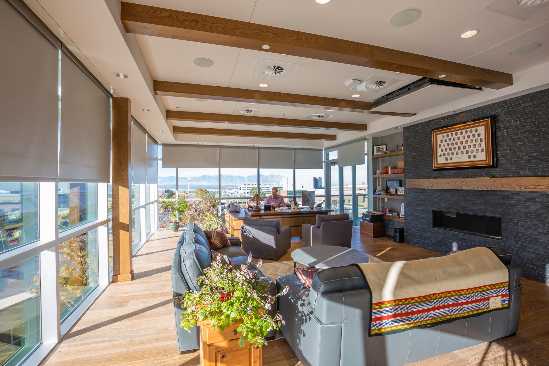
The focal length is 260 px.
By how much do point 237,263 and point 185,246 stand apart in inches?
35.0

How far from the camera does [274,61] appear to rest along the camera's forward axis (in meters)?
3.25

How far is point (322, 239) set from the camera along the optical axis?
17.0ft

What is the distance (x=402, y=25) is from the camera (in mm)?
2533

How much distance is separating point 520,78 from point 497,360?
12.2ft

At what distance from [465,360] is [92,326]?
3.39m

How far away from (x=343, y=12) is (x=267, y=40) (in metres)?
0.72

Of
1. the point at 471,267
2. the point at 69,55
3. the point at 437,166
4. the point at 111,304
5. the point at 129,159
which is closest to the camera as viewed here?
the point at 471,267

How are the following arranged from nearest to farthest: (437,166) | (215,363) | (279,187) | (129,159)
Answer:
(215,363) → (129,159) → (437,166) → (279,187)

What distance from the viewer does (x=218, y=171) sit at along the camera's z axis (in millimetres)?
8477

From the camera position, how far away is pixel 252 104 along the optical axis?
17.1 feet

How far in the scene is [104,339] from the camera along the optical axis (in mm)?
2402

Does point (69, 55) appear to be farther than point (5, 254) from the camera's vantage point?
Yes

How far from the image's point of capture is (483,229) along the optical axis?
4586 mm

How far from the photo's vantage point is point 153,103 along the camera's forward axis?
4.08 m

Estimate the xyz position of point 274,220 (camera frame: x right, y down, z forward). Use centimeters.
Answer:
(0, 70, 480)

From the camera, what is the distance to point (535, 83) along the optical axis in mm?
3525

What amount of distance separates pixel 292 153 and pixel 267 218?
13.8ft

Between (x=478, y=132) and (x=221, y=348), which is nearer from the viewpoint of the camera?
(x=221, y=348)

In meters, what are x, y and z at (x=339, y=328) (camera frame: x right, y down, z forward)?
(0.43, 0.96, 1.73)

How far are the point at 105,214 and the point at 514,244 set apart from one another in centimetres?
623

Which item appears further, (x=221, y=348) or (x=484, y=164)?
(x=484, y=164)

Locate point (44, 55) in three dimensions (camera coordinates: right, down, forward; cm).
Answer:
(-188, -104, 214)
